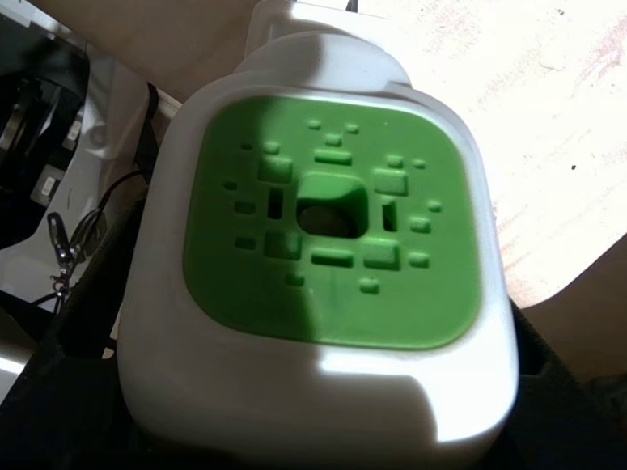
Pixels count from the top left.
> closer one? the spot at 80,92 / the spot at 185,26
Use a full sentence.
For the spot at 80,92 versus the spot at 185,26, closer to the camera is the spot at 185,26.
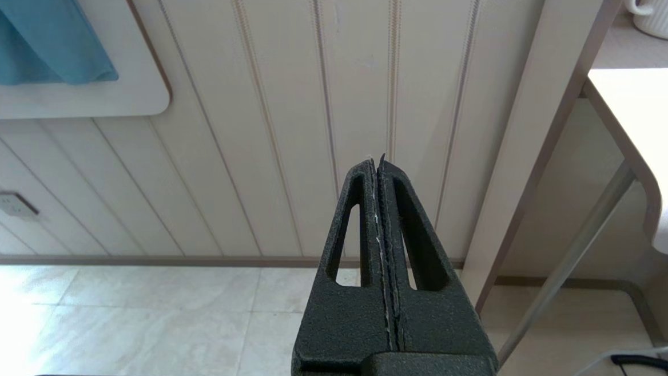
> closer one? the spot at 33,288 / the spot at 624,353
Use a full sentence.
For the spot at 33,288 versus the spot at 624,353, closer to the camera is the spot at 624,353.
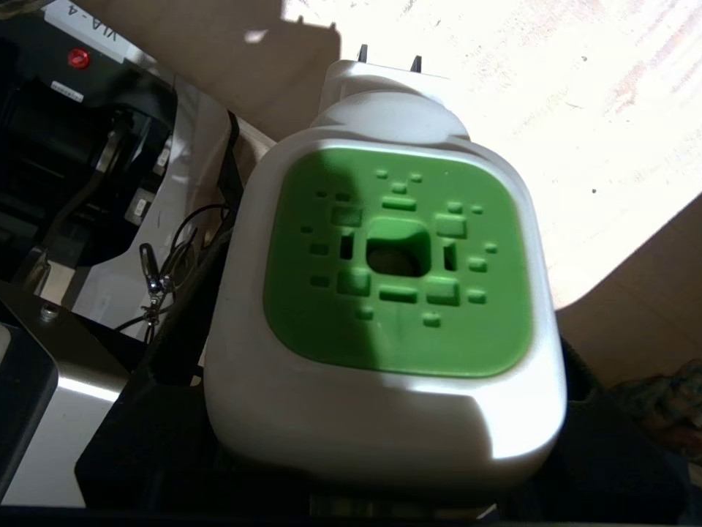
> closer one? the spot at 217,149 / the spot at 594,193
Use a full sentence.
For the spot at 217,149 versus the spot at 594,193, closer to the camera is the spot at 594,193.
